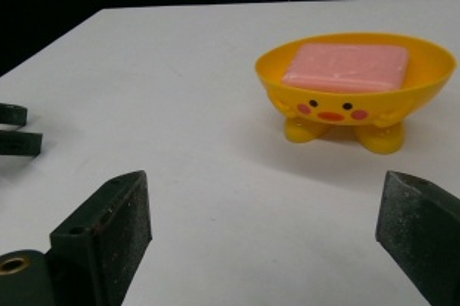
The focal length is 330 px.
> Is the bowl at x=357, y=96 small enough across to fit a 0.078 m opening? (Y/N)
N
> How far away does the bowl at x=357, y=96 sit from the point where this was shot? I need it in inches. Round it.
7 in
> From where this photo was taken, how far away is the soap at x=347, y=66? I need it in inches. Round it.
8 in
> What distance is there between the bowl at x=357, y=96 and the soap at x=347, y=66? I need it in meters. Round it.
0.03 m
